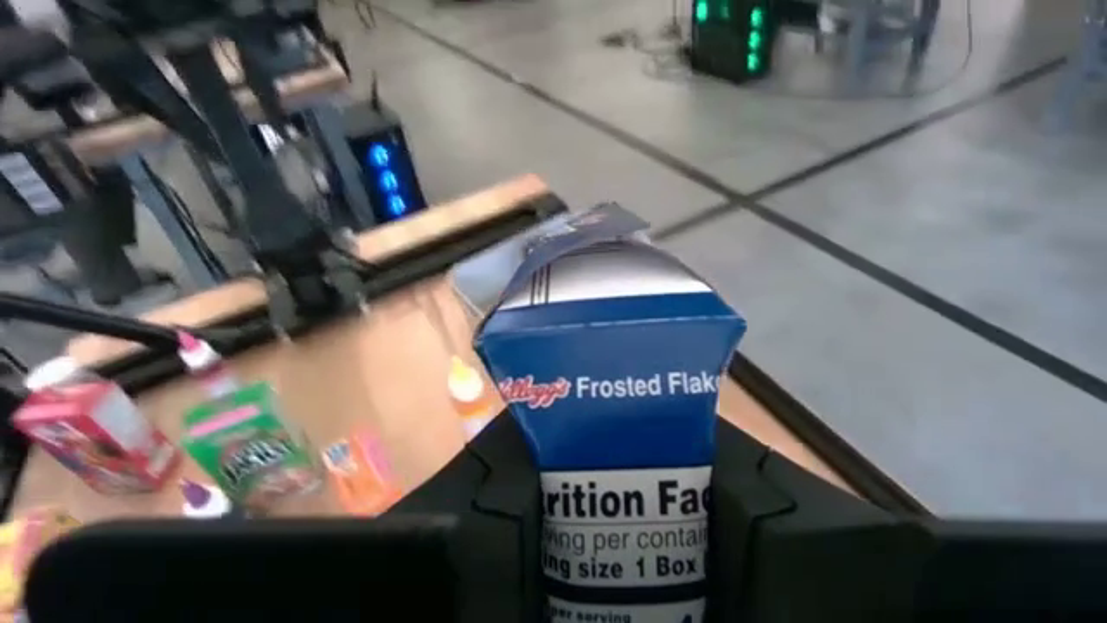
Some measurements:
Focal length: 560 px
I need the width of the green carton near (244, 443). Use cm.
7.7
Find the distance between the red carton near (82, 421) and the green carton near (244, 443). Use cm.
16.5
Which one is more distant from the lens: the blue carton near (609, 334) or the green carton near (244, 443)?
green carton
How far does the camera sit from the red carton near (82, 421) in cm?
50.1
